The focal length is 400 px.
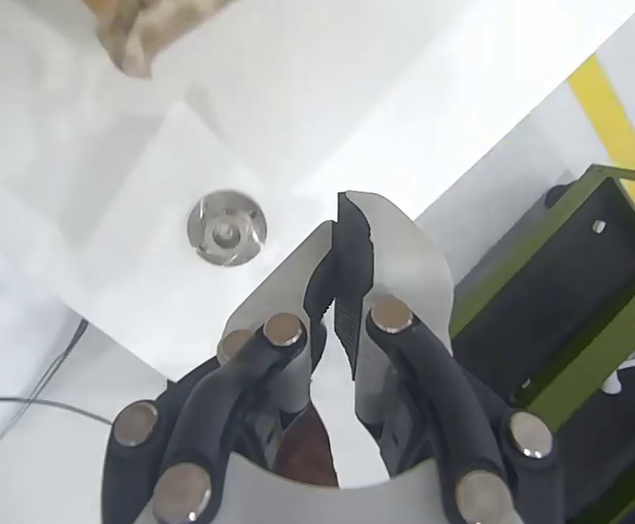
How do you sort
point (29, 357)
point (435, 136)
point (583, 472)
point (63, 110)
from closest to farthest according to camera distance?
point (63, 110), point (435, 136), point (29, 357), point (583, 472)

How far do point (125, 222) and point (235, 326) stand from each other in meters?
0.237

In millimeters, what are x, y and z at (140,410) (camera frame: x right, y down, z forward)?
(-33, 27, 77)

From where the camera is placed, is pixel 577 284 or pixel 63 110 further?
pixel 577 284

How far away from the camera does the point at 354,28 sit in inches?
10.41

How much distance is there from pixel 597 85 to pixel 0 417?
140.2cm

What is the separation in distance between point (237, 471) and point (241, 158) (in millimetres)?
248

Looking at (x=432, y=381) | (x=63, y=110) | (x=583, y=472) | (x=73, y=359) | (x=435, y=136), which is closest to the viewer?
(x=432, y=381)

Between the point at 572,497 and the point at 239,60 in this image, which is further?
the point at 572,497

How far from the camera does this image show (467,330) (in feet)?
3.245

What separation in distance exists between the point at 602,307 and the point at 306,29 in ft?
3.771

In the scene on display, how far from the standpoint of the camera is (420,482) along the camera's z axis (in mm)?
63

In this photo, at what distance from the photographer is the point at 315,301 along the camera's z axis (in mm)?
102

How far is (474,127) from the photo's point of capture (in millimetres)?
300

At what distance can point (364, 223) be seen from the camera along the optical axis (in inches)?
3.97

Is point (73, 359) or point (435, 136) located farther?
point (73, 359)

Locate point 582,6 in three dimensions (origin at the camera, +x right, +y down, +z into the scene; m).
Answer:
(0.211, -0.203, 0.277)

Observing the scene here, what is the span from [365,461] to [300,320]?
1.272m

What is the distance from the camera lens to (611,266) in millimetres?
1006

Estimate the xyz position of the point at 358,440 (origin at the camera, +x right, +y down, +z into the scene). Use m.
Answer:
(0.114, 0.511, 1.183)

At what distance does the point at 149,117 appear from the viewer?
0.882ft

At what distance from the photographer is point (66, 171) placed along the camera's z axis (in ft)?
0.900

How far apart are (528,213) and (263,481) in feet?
3.567
